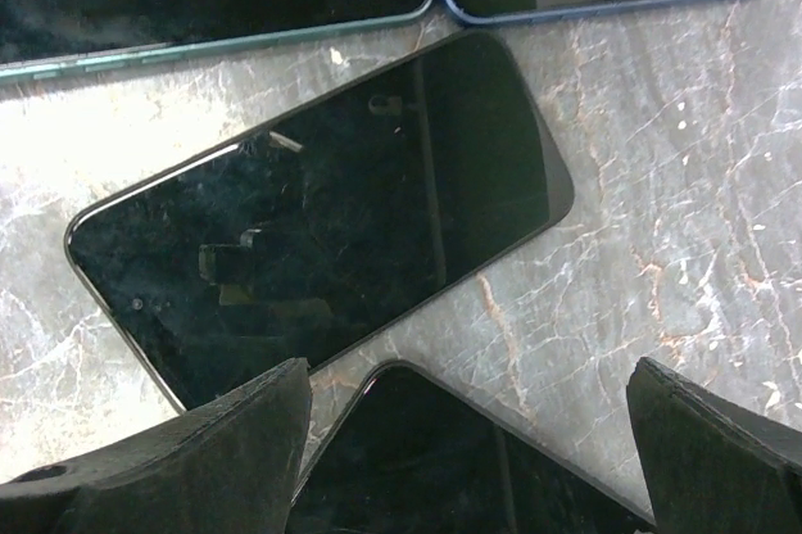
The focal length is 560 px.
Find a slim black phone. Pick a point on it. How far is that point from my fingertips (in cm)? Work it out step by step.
Where the fingertips would meet: at (468, 368), depth ≈ 15.0 cm
Slim black phone: at (259, 256), depth ≈ 16.5 cm
Forward = object depth - fingertip depth = 16.5 - 15.0 = 1.5 cm
Right of the fingertips ≈ -6.2 cm
Down from the fingertips ≈ -3.2 cm
Straight-line distance = √(forward² + right² + down²) = √(1.5² + (-6.2)² + (-3.2)²) = 7.1 cm
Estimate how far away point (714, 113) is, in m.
0.22
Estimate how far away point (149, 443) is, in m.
0.09
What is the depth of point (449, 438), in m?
0.19
